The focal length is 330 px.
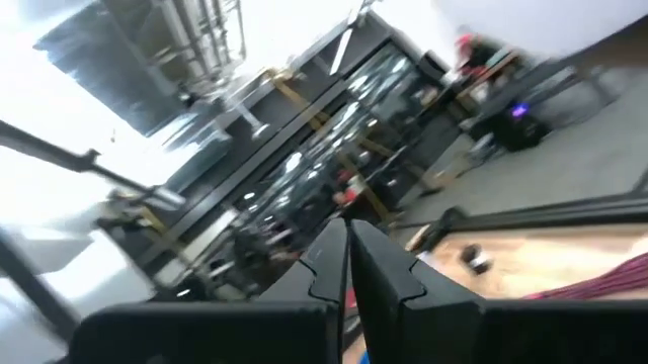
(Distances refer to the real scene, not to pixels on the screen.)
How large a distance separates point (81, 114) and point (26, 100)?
401 mm

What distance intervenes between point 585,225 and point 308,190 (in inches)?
159.46

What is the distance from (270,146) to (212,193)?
970 mm

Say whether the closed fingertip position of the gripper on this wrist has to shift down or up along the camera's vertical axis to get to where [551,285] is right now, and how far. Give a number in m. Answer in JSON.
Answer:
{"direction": "down", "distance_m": 0.114}

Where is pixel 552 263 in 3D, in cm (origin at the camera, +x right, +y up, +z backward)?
(30.5, -11.2, -43.4)

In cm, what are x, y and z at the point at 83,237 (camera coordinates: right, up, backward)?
(-198.0, -48.0, -270.6)

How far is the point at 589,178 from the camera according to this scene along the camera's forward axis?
2.137m

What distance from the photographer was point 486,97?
3.757 metres

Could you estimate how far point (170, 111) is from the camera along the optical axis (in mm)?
3469

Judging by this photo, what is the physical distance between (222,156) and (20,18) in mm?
2450

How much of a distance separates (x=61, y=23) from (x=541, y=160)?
3.835 m

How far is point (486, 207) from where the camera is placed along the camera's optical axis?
120.00 inches

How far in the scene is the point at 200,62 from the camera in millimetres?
3293

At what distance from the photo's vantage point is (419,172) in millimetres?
4756

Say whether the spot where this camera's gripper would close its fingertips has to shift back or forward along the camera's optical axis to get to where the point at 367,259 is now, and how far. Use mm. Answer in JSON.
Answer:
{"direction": "back", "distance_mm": 25}

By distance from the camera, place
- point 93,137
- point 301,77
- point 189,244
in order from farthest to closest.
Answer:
point 301,77, point 189,244, point 93,137

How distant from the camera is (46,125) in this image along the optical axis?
2525 millimetres

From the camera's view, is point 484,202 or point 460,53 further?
point 460,53

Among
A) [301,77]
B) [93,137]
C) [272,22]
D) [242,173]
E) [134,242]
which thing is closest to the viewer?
[93,137]

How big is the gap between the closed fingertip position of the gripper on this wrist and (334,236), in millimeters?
20

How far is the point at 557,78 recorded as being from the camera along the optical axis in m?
3.197

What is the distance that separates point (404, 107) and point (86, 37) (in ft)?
12.288

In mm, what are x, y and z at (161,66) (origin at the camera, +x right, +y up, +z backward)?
(-1463, 1026, -2978)

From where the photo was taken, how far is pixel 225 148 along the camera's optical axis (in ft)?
13.997

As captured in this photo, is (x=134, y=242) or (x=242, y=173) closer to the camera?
(x=134, y=242)

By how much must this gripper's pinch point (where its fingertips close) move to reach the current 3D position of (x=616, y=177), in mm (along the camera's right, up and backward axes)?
(1732, 28, -1830)

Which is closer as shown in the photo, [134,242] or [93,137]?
[93,137]
